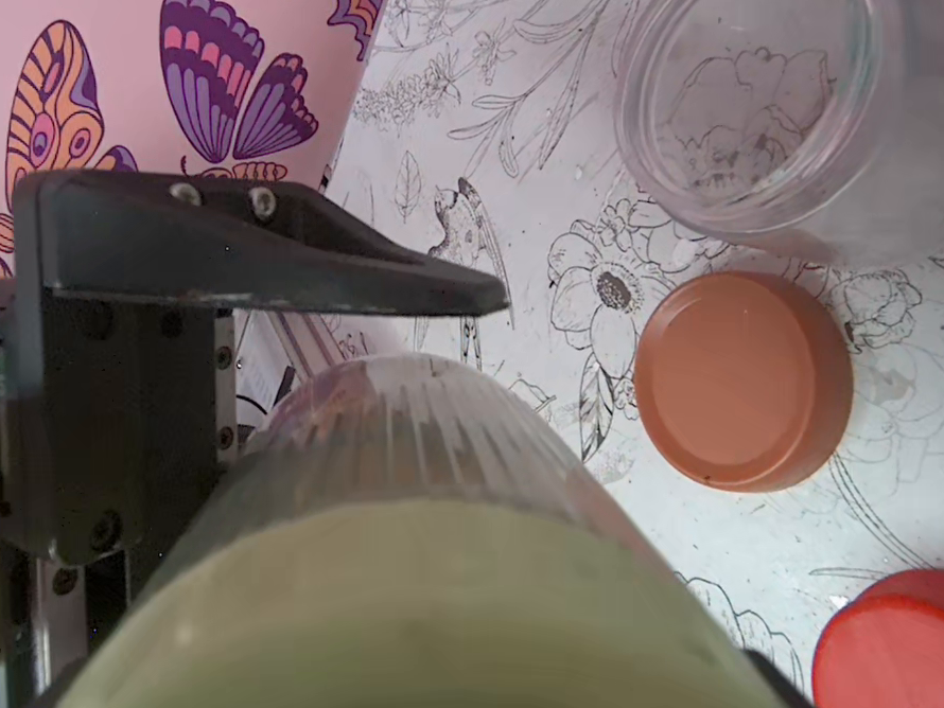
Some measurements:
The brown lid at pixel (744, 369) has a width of 82 millimeters.
